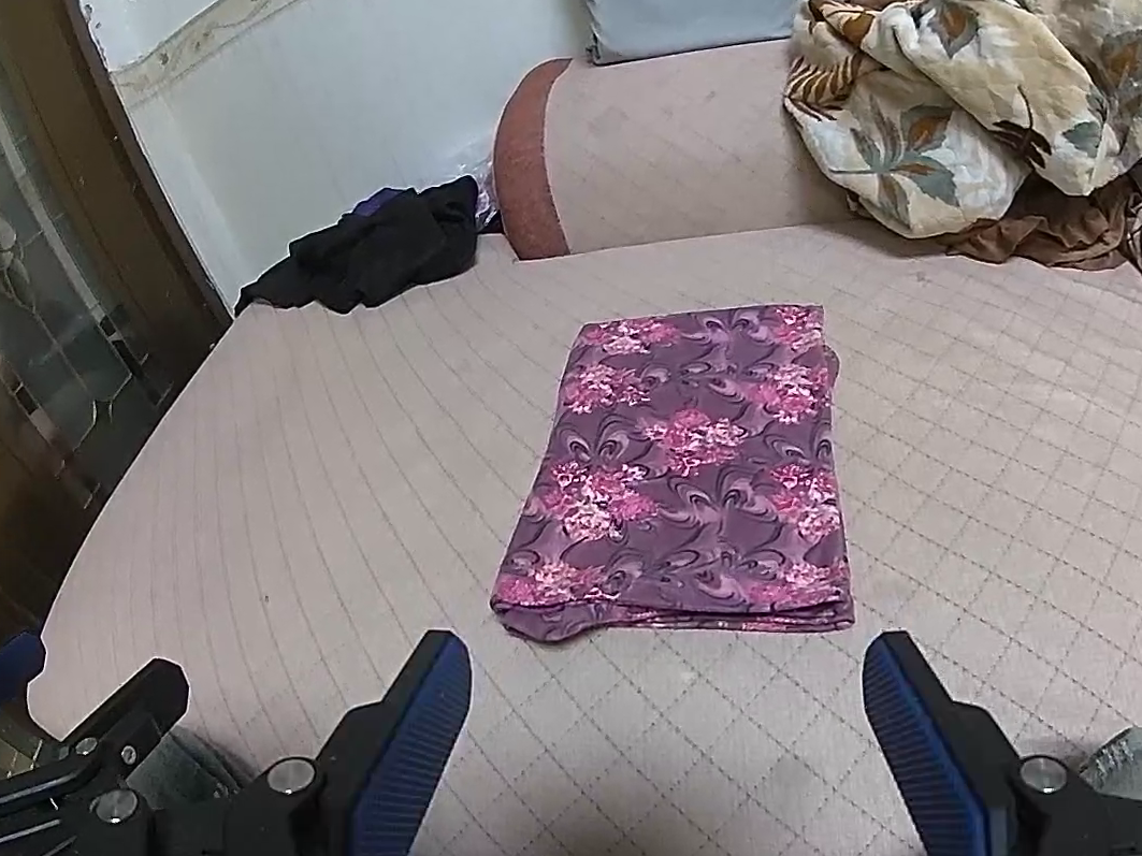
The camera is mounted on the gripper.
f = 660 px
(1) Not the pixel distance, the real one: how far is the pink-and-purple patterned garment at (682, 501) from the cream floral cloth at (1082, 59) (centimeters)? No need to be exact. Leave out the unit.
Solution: 59
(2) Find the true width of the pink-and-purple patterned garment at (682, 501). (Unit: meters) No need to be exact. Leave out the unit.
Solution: 0.20
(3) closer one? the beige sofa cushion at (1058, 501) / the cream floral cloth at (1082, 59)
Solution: beige sofa cushion
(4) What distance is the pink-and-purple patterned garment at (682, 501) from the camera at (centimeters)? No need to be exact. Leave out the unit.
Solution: 43
